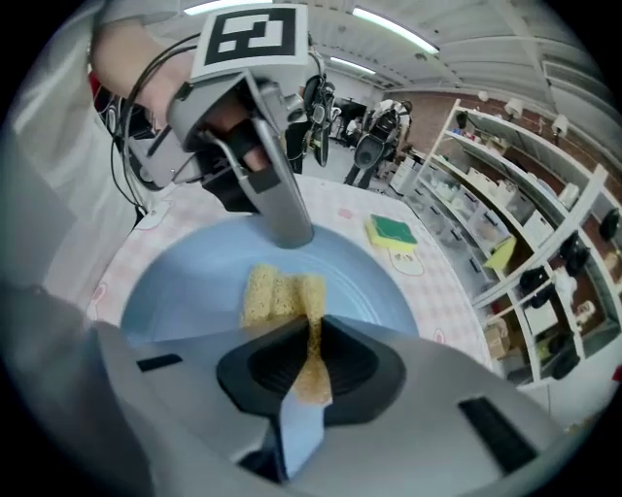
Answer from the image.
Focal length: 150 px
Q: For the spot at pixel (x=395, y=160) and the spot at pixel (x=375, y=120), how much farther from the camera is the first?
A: The gap is 1.39 m.
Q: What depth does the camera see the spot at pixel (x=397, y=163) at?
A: Somewhere near 2.77 m.
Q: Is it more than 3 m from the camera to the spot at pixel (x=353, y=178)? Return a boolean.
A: false
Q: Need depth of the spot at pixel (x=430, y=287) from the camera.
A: The camera is 0.21 m from the spot at pixel (x=430, y=287).
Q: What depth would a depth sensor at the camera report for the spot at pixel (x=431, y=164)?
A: 1.64 m from the camera.
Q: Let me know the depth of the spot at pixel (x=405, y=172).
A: It's roughly 2.31 m from the lens.
